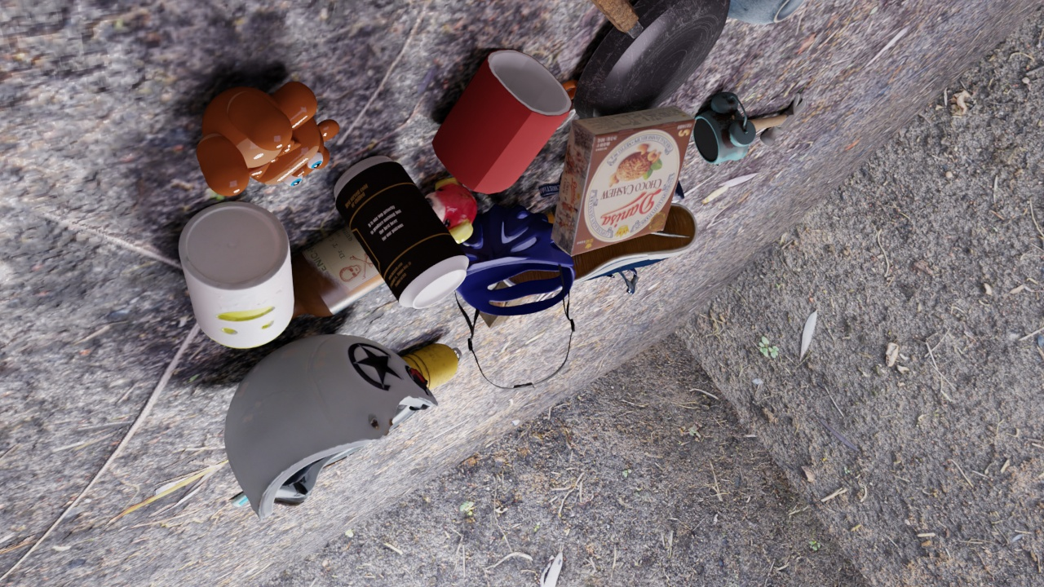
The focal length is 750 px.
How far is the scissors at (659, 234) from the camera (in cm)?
99.4
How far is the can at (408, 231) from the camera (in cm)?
66.4
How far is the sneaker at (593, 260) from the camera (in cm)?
110.5
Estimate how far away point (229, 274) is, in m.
0.570
